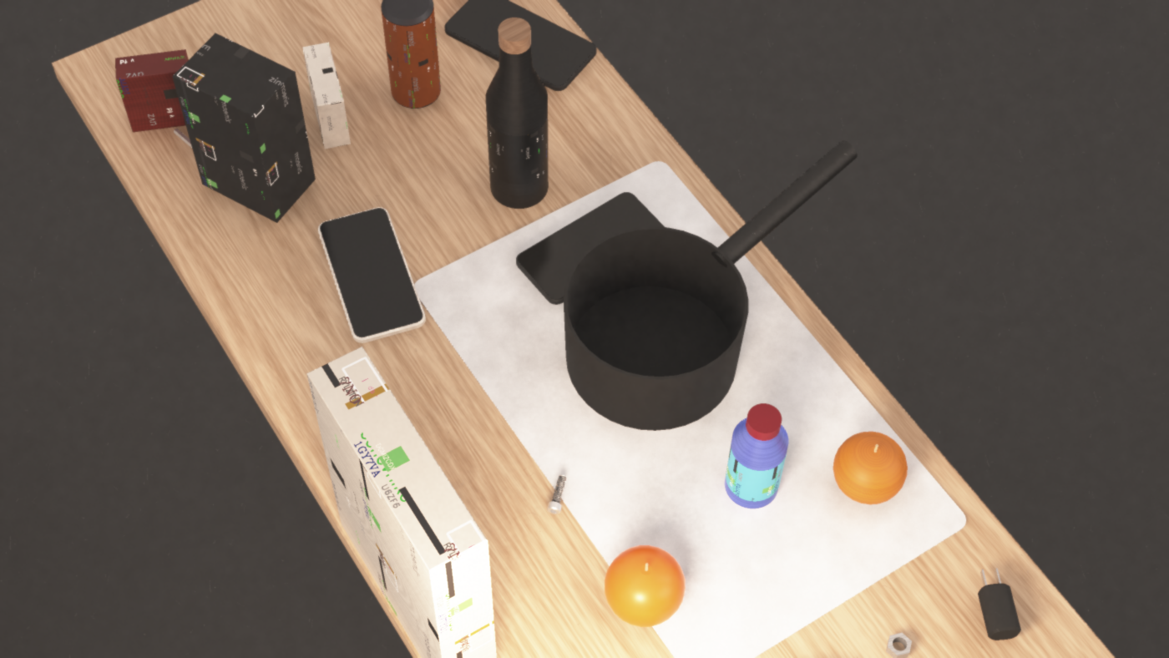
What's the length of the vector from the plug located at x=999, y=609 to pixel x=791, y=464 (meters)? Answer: 0.23
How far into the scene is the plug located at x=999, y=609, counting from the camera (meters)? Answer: 1.49
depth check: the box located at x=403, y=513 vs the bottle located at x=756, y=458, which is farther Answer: bottle
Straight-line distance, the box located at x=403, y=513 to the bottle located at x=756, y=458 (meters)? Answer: 0.36
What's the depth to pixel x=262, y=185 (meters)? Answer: 1.70
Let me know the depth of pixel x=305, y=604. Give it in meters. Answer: 2.51
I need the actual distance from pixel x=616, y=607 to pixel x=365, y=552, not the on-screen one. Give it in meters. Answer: 0.22
